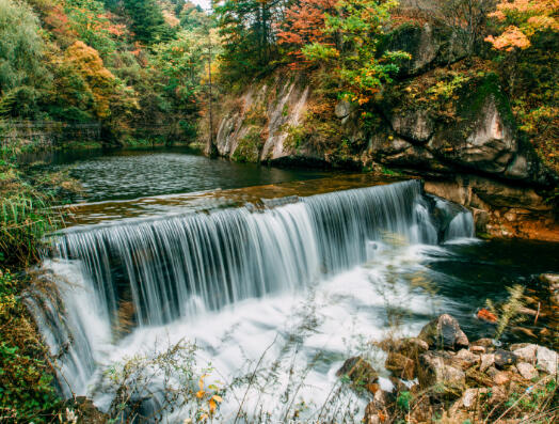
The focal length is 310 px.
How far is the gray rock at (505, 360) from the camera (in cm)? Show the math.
Edges: (494, 358), (516, 358)
Real size ≈ 28.2 cm
Size in the image = 516 - 494 = 22 px
Distance = focal length · real size / size in the image = 310 · 28.2 / 22 = 397.4 cm
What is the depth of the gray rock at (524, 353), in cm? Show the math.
Edges: (511, 351), (536, 351)
Real size ≈ 32.4 cm
Size in the image = 536 - 511 = 25 px
Distance = focal length · real size / size in the image = 310 · 32.4 / 25 = 401.8 cm
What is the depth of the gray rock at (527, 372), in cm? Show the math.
Edges: (519, 362), (533, 378)
Real size ≈ 25.8 cm
Size in the image = √((533 - 519)² + (378 - 362)²) = 21 px
Distance = focal length · real size / size in the image = 310 · 25.8 / 21 = 380.9 cm
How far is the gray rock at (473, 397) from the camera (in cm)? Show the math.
Edges: (464, 407), (486, 387)
Real size ≈ 30.3 cm
Size in the image = √((486 - 464)² + (407 - 387)²) = 30 px
Distance = focal length · real size / size in the image = 310 · 30.3 / 30 = 313.1 cm
